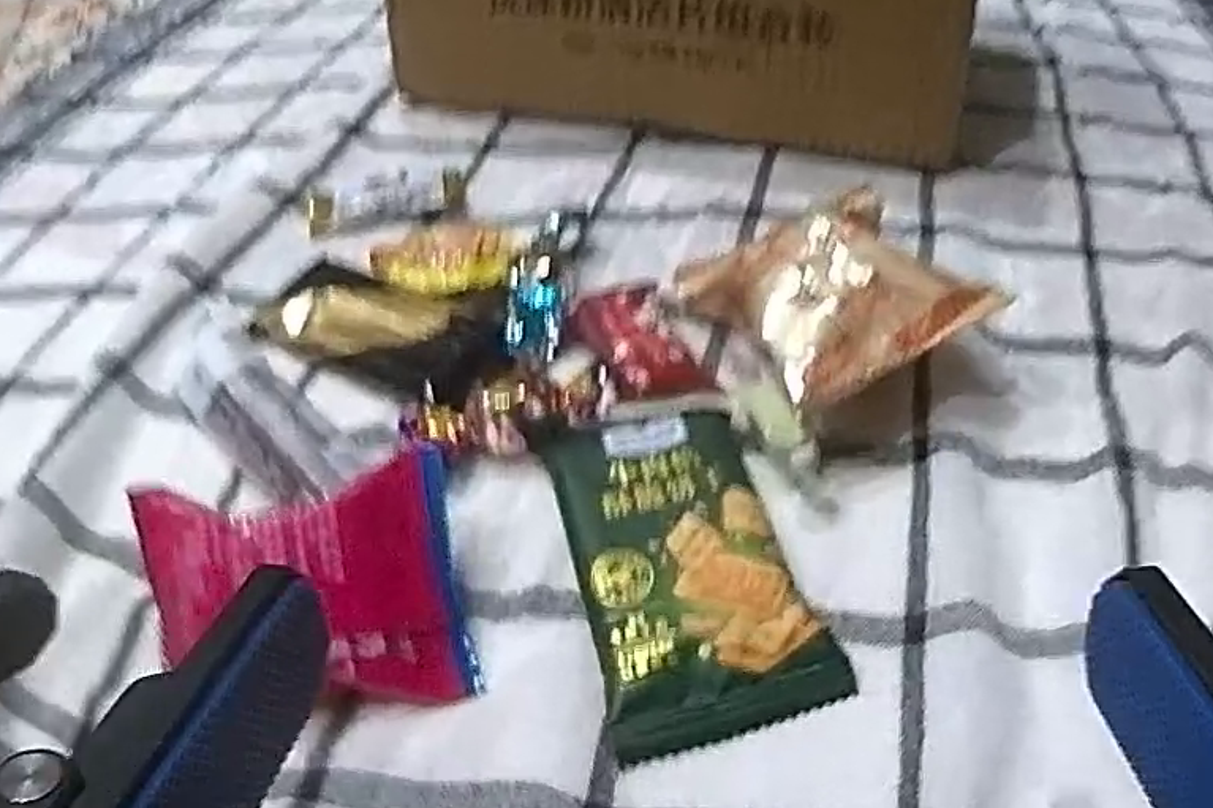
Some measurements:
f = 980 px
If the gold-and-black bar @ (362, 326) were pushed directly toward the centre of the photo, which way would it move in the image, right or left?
right

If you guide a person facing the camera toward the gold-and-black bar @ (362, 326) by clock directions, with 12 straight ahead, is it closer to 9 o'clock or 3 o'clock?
3 o'clock

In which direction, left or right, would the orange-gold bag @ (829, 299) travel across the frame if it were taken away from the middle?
right

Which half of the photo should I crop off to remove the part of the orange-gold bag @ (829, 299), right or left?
right

